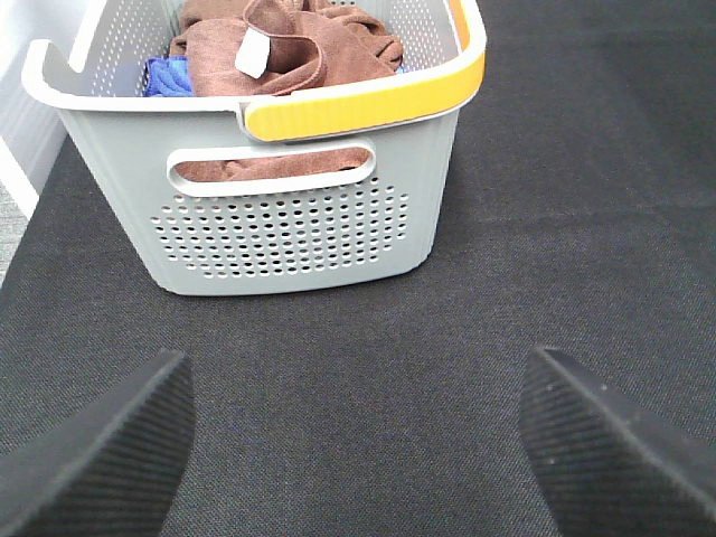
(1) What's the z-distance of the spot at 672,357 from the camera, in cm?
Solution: 38.8 centimetres.
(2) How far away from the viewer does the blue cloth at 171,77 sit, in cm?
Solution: 49.2 centimetres.
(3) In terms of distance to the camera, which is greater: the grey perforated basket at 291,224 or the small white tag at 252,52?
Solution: The small white tag.
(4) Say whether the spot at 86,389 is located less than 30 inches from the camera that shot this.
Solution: Yes.
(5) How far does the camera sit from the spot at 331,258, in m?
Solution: 0.397 metres.
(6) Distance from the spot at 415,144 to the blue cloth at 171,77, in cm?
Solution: 27.1 centimetres.
